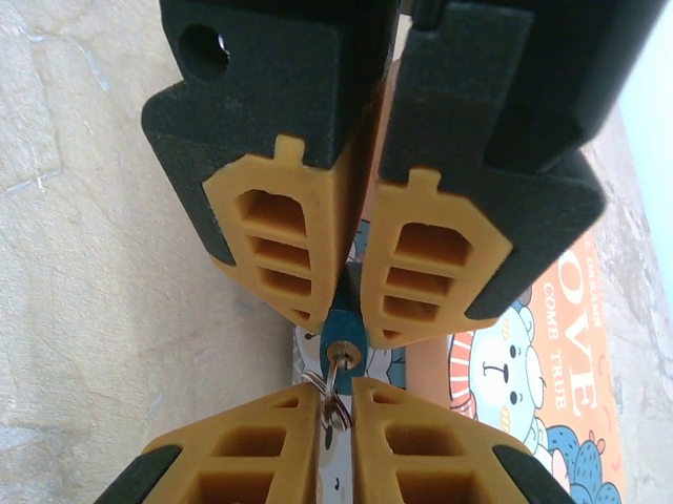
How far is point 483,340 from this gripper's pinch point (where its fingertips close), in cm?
5.8

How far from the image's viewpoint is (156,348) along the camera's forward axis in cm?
13.9

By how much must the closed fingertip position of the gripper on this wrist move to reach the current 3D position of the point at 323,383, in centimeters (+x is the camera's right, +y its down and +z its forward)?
(-0.4, -0.6, -0.3)

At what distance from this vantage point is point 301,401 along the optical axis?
0.263ft

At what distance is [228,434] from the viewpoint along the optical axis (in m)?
0.071

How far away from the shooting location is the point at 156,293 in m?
0.142

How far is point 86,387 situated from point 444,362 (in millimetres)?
108

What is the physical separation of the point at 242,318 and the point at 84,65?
4.13 inches

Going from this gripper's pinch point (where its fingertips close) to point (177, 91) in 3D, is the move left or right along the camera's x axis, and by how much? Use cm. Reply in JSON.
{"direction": "left", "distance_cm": 2.0}

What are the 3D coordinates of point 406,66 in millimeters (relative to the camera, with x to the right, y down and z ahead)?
(6, -17, 37)

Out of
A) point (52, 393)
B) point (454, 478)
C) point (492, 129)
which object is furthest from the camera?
point (52, 393)

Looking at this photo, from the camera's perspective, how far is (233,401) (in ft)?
0.499

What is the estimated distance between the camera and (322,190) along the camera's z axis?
5.3 cm

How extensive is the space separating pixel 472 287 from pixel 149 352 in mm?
115

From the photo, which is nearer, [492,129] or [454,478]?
[492,129]

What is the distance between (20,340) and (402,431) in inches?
4.43

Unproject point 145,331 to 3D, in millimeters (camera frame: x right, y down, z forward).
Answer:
(-65, 27, 138)

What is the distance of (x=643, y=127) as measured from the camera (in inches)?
21.28

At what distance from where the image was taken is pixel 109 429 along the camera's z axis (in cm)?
12.7

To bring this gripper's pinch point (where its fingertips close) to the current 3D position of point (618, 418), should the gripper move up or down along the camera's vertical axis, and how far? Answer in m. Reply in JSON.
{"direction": "down", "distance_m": 0.111}

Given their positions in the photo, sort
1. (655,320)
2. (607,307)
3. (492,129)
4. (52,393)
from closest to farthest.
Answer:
(492,129), (52,393), (607,307), (655,320)

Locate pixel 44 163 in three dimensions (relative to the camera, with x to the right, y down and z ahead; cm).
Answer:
(-9.2, -2.8, 12.8)

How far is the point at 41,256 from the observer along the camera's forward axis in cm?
12.4

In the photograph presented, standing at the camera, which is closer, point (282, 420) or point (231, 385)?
point (282, 420)

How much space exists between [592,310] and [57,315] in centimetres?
20.9

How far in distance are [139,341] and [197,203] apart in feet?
0.308

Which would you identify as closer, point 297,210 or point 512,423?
point 297,210
